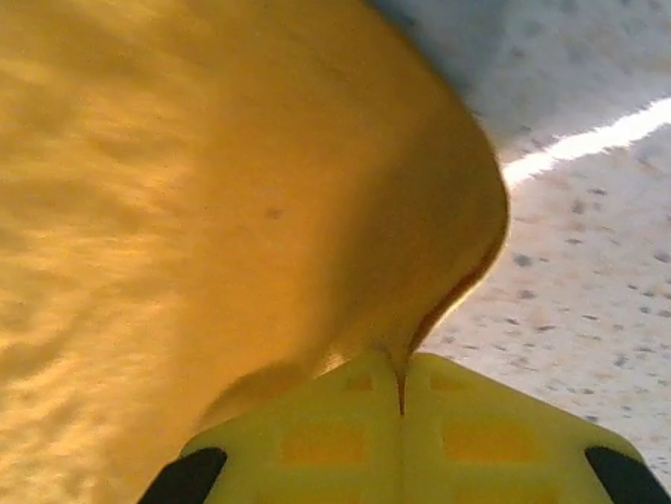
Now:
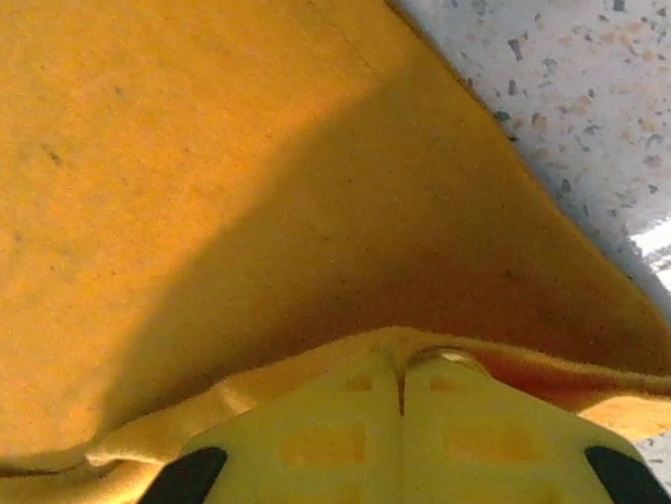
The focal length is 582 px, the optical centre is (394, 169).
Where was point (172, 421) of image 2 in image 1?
out of view
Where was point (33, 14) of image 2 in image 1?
out of view
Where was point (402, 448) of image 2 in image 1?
on the gripper
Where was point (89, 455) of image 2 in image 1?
out of view
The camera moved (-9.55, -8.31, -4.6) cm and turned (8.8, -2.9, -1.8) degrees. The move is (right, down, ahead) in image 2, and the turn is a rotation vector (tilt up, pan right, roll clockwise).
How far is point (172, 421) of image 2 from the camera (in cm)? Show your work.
In image 1: out of view, so can't triangulate
Depth by eye: about 18.9 cm
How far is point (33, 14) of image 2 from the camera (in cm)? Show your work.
In image 1: out of view, so can't triangulate
Depth by eye: about 14.9 cm
